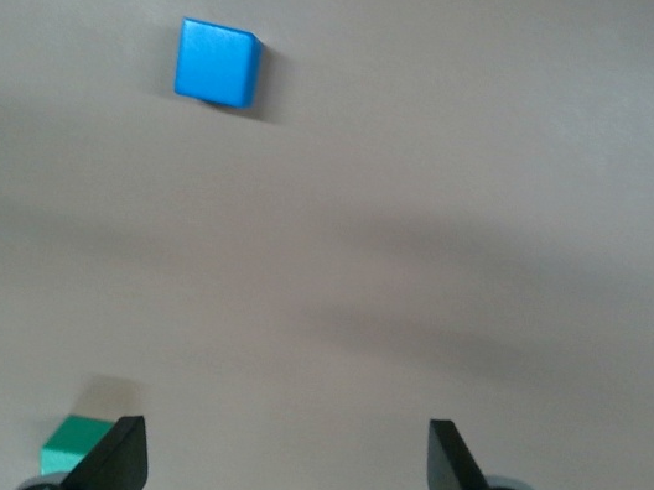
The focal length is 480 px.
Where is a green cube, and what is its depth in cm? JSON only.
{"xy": [79, 433], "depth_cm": 45.3}
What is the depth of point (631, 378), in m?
0.456
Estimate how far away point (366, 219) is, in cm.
40.9
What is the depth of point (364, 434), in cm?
47.6
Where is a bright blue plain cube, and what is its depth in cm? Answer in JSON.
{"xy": [217, 56], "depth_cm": 33.0}
